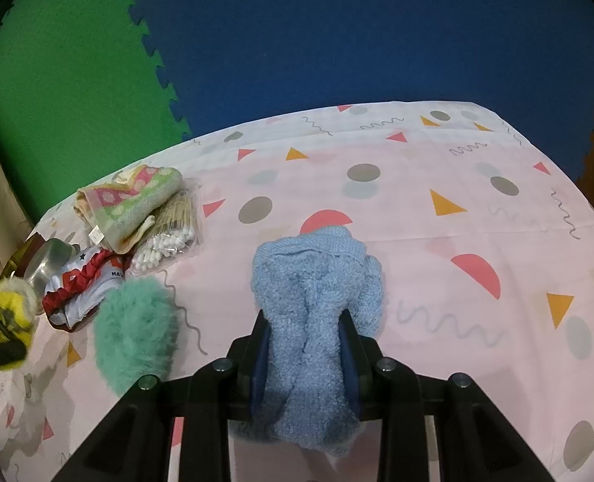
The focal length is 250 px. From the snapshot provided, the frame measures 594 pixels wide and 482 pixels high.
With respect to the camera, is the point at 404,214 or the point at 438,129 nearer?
the point at 404,214

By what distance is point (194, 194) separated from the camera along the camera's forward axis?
0.860 feet

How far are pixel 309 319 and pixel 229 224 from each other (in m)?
0.129

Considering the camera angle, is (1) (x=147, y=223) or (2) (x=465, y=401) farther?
(1) (x=147, y=223)

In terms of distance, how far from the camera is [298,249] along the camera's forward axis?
12.9 cm

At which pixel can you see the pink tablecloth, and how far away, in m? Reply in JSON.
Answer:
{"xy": [450, 253], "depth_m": 0.141}

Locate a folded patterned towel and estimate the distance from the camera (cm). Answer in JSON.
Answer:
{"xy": [129, 204], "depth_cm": 20.1}

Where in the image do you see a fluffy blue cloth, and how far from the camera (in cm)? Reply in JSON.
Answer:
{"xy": [319, 290], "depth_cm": 11.3}

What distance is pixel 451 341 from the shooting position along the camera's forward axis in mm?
104

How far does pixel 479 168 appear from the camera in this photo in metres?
0.197

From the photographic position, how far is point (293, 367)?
0.096m

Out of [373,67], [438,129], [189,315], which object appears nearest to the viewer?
[189,315]

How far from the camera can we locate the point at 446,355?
0.100 meters

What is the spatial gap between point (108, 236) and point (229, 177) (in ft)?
0.474

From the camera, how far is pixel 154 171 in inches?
9.78

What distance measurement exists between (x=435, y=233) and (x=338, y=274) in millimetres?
88

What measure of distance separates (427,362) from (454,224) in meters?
0.103

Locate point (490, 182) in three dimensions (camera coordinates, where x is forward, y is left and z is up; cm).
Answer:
(18.0, -17.9, 5.6)

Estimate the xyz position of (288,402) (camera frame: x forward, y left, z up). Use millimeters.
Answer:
(87, 4, -65)

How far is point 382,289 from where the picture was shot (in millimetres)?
129
